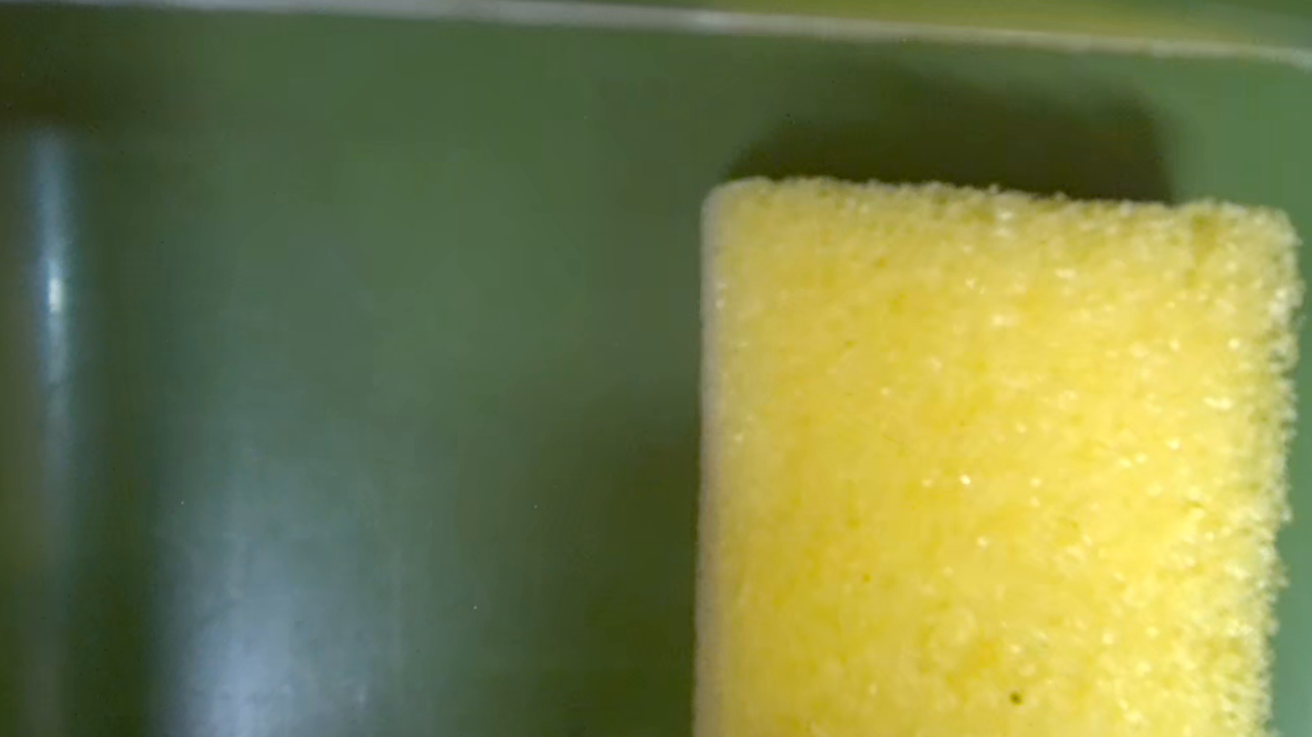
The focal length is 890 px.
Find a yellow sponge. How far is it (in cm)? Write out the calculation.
Position in the image: (996, 599)
Endpoints: (696, 654), (1270, 686)
Size in pixels = √((1270 - 696)² + (686 - 654)²) = 575 px
Real size ≈ 6.9 cm
Depth = focal length · real size / size in pixels = 890 · 6.9 / 575 = 10.7 cm
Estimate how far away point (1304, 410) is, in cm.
12.9
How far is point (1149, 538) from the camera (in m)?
0.103
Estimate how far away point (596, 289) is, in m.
0.113
